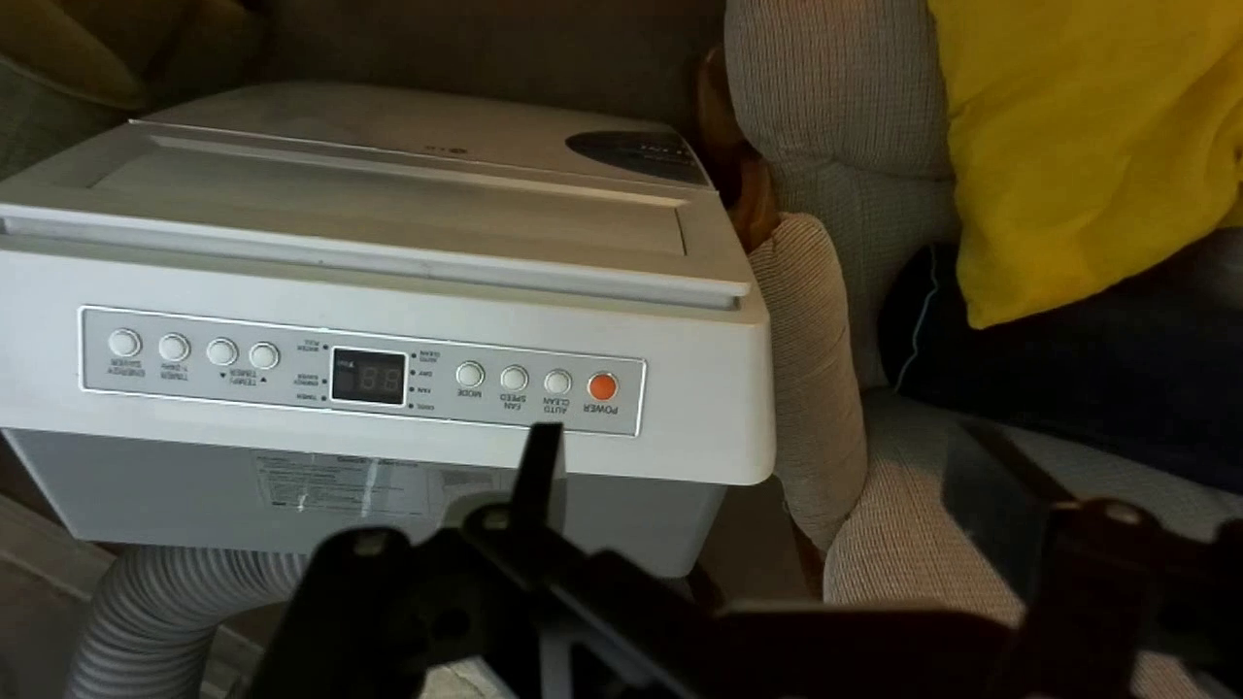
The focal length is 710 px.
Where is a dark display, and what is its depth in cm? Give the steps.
Location: (368, 376)
Edges: (332, 373), (404, 380)
Apparent span = √((404 - 332)² + (380 - 373)²) = 72 px
Actual span ≈ 4.0 cm
Depth = focal length × actual span / apparent span = 710 × 4.0 / 72 = 39.4 cm
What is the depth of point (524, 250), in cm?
42.1
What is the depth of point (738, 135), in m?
0.79
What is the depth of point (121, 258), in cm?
39.1
